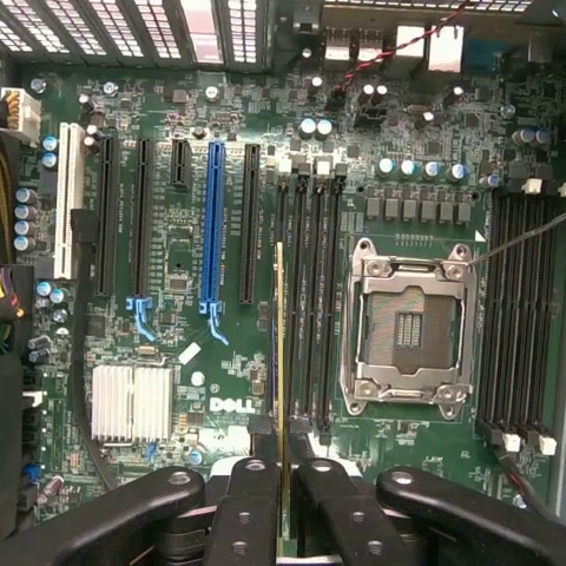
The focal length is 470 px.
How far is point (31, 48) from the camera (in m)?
0.249
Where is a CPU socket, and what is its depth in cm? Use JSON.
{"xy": [409, 309], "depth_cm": 26.8}
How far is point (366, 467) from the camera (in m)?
0.274
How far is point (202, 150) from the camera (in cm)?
26.7
